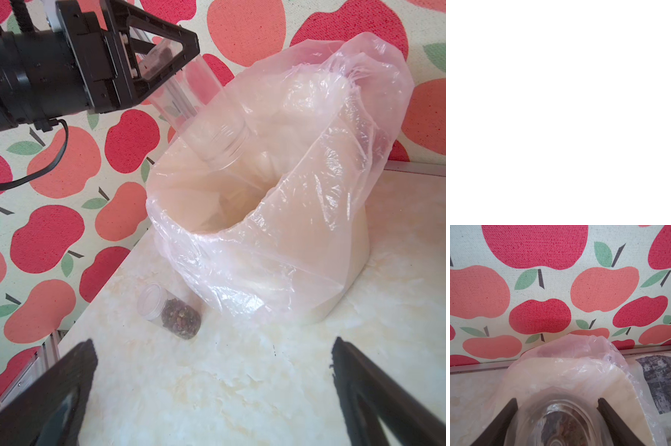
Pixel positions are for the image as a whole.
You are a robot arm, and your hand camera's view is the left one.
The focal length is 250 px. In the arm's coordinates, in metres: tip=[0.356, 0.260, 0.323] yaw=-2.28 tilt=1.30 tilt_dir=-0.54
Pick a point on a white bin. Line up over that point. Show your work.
White bin: pixel (347, 239)
Spot straight below the gripper: (353, 445)
Offset right in the image ≈ 0.066 m, ignoring height (the point only appears left of the landing spot because of the viewpoint)
Offset up in the image ≈ 0.089 m
Image right, in the arm's axes = (cos(yaw), sin(yaw)) = (cos(-2.28), sin(-2.28)) = (-0.651, -0.759)
Image up, in the arm's axes = (-sin(yaw), cos(yaw)) = (0.759, -0.651)
Move = offset right × image right + offset up × image up = 0.066 × (-0.651, -0.759) + 0.089 × (0.759, -0.651) = (0.025, -0.108) m
Goal = tip + move = (0.356, 0.260) + (0.025, -0.108) = (0.381, 0.152) m
Length of the move = √(0.025² + (-0.108)²) = 0.111 m
Lined up already (within 0.02 m)? 0.111 ≥ 0.02, so no
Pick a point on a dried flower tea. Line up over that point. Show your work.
Dried flower tea: pixel (181, 319)
Spot straight below the gripper: (353, 445)
Offset right in the image ≈ -0.218 m
Offset up in the image ≈ 0.162 m
Image right, in the arm's axes = (cos(yaw), sin(yaw)) = (cos(-2.28), sin(-2.28)) = (-0.651, -0.759)
Image up, in the arm's axes = (-sin(yaw), cos(yaw)) = (0.759, -0.651)
Move = offset right × image right + offset up × image up = -0.218 × (-0.651, -0.759) + 0.162 × (0.759, -0.651) = (0.265, 0.060) m
Goal = tip + move = (0.356, 0.260) + (0.265, 0.060) = (0.621, 0.320) m
Length of the move = √(0.265² + 0.060²) = 0.272 m
Lined up already (within 0.02 m)? 0.272 ≥ 0.02, so no
